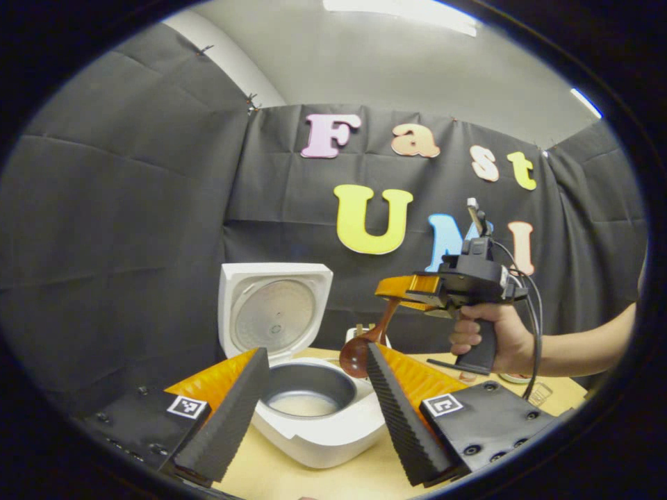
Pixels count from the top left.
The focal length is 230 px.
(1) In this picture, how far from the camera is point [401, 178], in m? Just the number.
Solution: 0.975
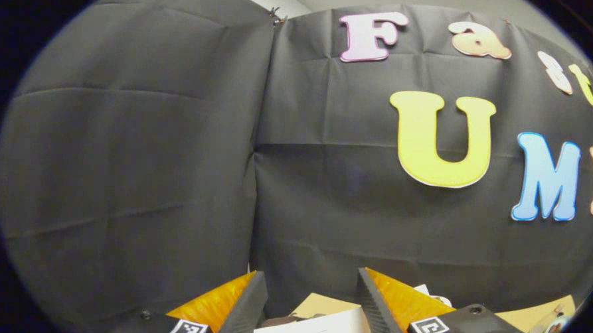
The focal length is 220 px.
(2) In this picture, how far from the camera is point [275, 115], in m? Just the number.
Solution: 0.817
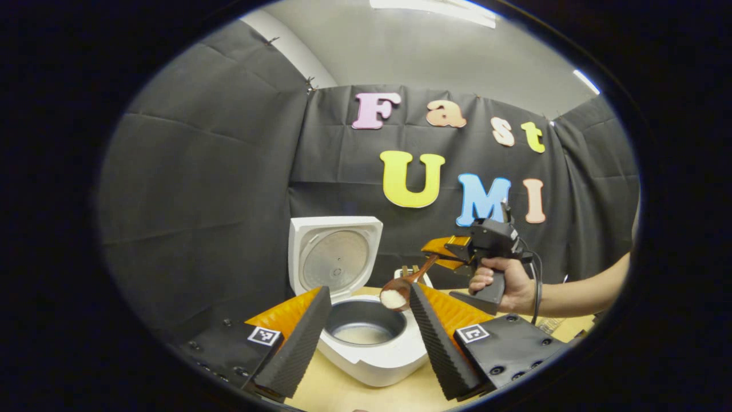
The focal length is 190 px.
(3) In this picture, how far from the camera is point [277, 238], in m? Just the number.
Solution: 0.884
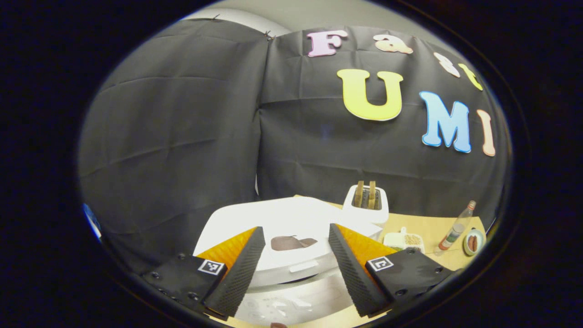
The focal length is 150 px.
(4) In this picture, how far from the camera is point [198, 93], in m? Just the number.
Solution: 0.552
